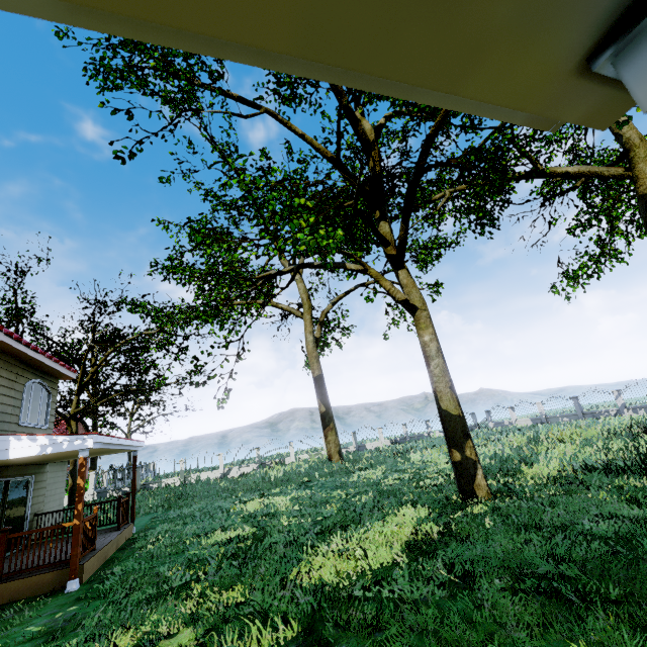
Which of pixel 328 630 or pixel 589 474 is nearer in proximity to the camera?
pixel 328 630

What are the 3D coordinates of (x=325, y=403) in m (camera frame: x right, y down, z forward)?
(0.11, 6.02, 24.23)

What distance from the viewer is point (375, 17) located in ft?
1.63

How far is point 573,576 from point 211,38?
6538mm

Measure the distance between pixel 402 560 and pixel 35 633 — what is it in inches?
243

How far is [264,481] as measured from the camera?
18781 millimetres

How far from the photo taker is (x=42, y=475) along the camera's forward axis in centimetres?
1172

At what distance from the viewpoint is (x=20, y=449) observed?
748 cm

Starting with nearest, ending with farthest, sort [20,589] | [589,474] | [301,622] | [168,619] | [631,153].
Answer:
[301,622] < [168,619] < [20,589] < [589,474] < [631,153]

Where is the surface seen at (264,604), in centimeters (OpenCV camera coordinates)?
(-90, 425, 491)

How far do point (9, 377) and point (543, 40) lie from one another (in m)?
14.0

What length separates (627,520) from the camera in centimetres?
570

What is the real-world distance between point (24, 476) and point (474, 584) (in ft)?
44.0

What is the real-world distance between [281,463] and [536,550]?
27.6 meters

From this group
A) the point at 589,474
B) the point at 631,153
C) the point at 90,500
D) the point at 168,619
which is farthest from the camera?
the point at 90,500

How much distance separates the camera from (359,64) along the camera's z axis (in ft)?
1.82

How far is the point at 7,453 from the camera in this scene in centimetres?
739

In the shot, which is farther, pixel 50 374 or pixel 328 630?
pixel 50 374

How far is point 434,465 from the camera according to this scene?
16094 millimetres

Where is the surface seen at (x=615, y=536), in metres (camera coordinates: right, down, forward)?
(4.71, 3.44, 5.23)

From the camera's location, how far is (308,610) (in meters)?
4.57

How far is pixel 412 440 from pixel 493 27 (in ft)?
124

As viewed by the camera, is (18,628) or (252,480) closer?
(18,628)
